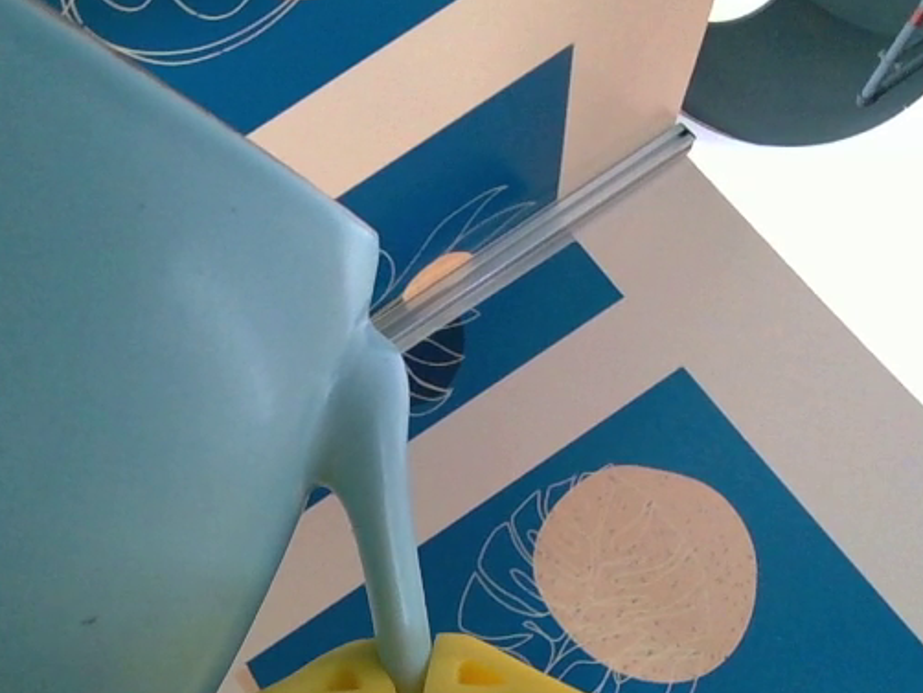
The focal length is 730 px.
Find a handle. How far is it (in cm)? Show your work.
Location: (363, 465)
Endpoints: (356, 338), (385, 667)
Apparent span = sqrt((385 - 356)^2 + (667 - 338)^2) = 330 px
Actual span ≈ 3.8 cm
Depth = focal length * actual span / apparent span = 730 * 3.8 / 330 = 8.4 cm
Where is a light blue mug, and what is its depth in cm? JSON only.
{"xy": [102, 355], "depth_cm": 7.3}
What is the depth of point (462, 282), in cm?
89.1
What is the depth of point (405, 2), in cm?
51.1
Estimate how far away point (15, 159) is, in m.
0.07
